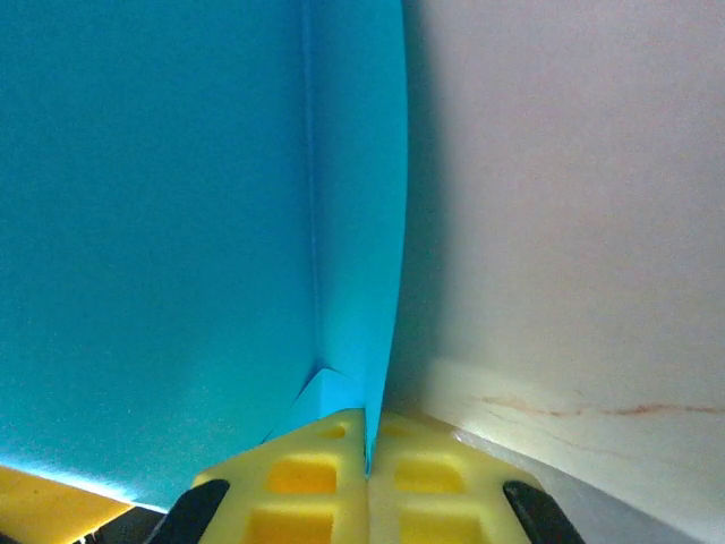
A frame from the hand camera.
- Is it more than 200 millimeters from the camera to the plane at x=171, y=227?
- No.
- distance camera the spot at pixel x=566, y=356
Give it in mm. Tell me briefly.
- About 59 millimeters.
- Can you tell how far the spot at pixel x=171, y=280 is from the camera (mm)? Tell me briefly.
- It's about 92 millimeters away.
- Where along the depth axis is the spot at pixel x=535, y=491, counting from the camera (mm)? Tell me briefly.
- It's 61 millimeters away.
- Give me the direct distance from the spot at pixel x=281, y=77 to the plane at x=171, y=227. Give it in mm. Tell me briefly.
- Roughly 36 millimeters.
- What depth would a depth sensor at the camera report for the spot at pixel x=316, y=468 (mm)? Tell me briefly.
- Estimated at 72 millimeters.
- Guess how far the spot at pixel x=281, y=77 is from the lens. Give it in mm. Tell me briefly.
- 79 millimeters or so.
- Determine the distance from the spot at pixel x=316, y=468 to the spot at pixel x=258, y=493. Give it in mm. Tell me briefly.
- approx 13 millimeters
